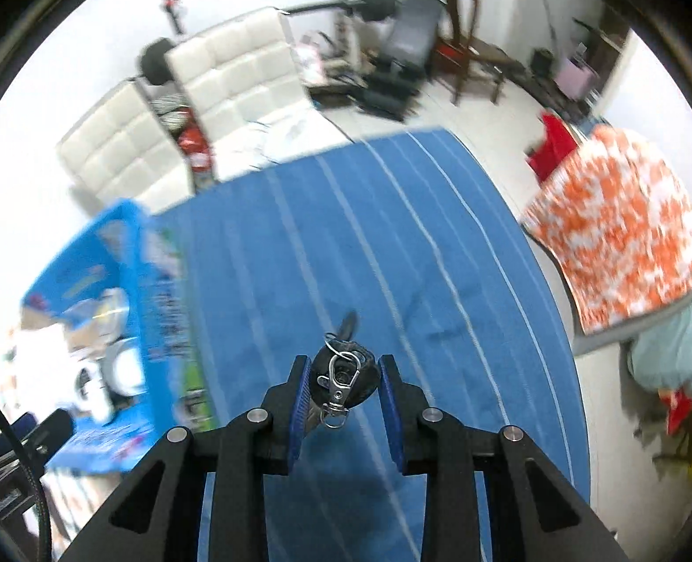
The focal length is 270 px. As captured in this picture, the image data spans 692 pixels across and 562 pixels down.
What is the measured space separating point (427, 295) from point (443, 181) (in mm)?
164

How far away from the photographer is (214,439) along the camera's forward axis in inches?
2.55

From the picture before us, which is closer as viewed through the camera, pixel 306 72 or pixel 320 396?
pixel 320 396

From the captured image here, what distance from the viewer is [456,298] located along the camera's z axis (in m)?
0.28

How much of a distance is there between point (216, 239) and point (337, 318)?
0.19m

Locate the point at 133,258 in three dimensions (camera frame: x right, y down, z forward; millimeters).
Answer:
(-197, -24, 196)

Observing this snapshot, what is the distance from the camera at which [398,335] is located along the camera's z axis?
27.1cm

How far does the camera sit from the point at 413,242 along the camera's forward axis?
0.30 m

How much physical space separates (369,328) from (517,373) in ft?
0.57

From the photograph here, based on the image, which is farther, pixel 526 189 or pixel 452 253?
pixel 526 189

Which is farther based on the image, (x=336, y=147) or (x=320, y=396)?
(x=336, y=147)

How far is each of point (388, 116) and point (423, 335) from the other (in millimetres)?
1503

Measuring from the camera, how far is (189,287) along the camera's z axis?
1.008 feet

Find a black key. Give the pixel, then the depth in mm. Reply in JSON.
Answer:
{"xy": [343, 377], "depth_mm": 112}

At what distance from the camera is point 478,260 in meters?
0.29

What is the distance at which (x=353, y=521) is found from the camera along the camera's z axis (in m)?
0.20

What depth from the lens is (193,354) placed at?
0.27 m

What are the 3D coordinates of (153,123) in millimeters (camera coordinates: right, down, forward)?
(-655, -552, 639)
